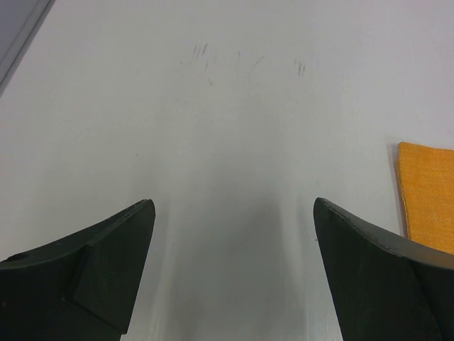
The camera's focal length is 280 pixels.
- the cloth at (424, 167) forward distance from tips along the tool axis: 1.9 inches
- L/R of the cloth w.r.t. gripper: right
